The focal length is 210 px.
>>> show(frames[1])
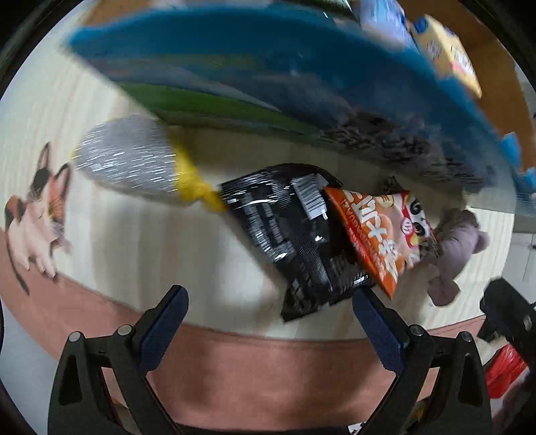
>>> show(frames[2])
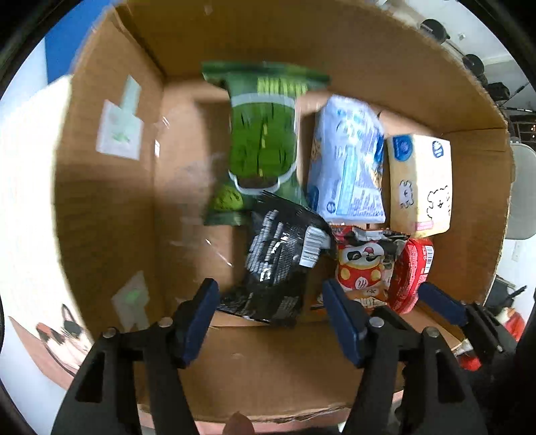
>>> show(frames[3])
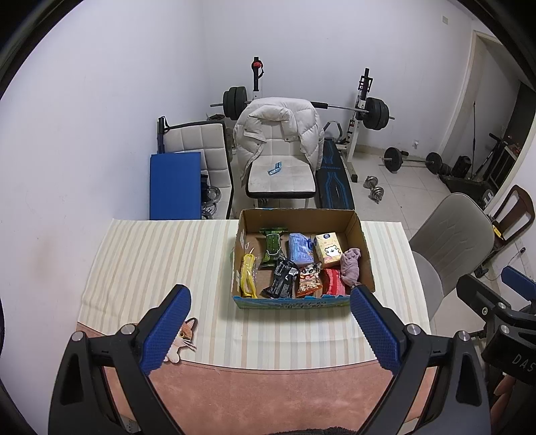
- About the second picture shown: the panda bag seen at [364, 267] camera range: 6.1 in
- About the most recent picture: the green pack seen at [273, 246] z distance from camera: 22.1 in
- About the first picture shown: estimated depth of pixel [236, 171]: 5.5 in
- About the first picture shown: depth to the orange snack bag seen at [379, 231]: 4.6 in
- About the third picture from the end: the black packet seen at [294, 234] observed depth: 5.2 in
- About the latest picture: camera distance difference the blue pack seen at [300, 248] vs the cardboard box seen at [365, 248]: 3.0 in
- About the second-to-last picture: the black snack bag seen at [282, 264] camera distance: 6.2 in
